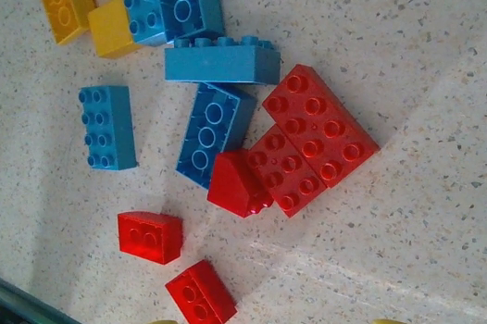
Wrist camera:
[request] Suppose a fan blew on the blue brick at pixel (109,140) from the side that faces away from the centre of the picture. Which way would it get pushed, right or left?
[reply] Right
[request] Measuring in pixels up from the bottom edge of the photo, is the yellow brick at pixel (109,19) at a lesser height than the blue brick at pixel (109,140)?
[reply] No
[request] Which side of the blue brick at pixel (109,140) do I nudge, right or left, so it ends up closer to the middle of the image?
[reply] Left
